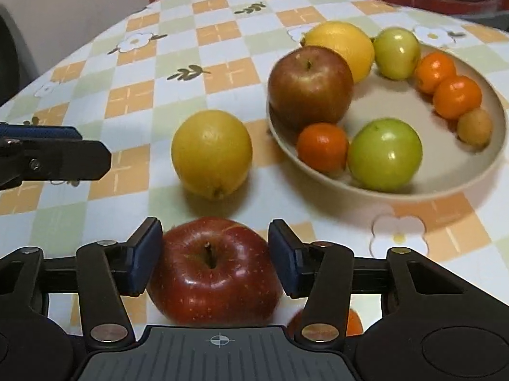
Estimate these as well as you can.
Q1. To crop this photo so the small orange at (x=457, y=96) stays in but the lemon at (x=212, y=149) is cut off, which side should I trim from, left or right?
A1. left

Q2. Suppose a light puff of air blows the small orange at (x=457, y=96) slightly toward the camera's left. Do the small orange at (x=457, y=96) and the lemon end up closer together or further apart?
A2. closer together

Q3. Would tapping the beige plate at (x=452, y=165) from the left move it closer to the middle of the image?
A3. no

